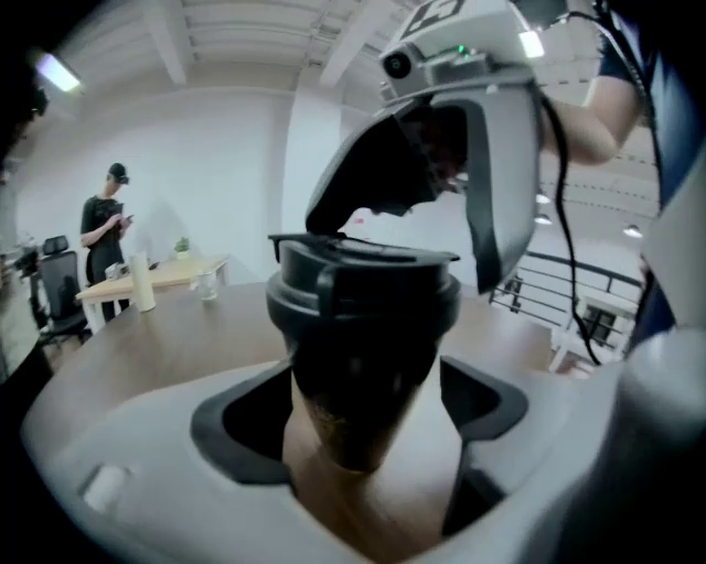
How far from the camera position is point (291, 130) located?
1173mm

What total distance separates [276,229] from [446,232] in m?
2.82

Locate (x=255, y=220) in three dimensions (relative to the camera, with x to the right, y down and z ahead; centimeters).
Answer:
(-102.3, -58.1, 145.1)

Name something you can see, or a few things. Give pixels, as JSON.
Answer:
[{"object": "cup", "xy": [359, 365]}]

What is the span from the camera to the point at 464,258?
3.39 metres

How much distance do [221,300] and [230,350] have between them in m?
0.28

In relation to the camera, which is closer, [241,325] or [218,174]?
[241,325]

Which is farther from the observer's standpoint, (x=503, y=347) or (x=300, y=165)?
(x=300, y=165)

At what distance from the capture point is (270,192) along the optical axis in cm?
143.6

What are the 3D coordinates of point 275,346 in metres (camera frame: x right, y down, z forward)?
(-0.147, 0.120, 0.264)

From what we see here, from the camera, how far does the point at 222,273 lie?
1379mm

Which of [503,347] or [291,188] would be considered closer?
[503,347]

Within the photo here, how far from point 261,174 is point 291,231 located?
67.6 cm

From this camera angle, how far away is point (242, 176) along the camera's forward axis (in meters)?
1.26

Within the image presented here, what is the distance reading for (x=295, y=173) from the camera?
4.367 ft

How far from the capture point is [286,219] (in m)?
1.43

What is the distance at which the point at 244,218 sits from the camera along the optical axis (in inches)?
54.82

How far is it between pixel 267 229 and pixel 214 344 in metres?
1.58
